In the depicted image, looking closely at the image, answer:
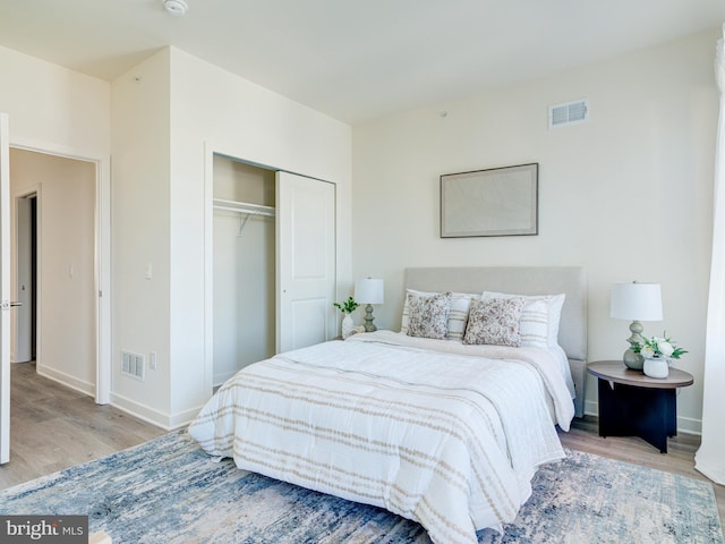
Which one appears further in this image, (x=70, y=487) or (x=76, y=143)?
(x=76, y=143)

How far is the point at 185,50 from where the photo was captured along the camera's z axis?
3.15 m

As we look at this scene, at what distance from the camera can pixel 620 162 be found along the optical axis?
3244 millimetres

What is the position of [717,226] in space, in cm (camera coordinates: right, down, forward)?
(214, -28, 256)

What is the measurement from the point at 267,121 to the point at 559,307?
9.63ft

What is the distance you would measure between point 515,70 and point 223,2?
2.26m

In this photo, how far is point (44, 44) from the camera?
9.95 feet

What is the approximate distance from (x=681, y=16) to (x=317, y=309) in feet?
11.9

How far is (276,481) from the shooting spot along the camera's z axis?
7.61 ft

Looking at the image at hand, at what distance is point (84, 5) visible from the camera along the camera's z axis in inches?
102

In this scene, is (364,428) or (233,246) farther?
(233,246)

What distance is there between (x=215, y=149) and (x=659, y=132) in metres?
3.35

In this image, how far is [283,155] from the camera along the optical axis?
3996mm

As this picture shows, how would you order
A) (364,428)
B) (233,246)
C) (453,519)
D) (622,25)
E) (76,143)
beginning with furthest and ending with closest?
(233,246), (76,143), (622,25), (364,428), (453,519)

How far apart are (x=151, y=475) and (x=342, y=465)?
3.90ft

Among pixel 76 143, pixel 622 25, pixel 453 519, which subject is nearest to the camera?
pixel 453 519

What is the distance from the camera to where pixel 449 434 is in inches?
68.4

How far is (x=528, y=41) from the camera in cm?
300

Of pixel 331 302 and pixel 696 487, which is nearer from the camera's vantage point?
pixel 696 487

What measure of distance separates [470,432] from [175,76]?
10.2 ft

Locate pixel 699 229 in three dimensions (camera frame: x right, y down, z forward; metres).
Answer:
(2.33, -0.29, 2.94)

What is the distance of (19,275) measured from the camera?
5.13m

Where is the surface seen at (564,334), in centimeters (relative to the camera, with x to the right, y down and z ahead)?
(160, 50, 336)
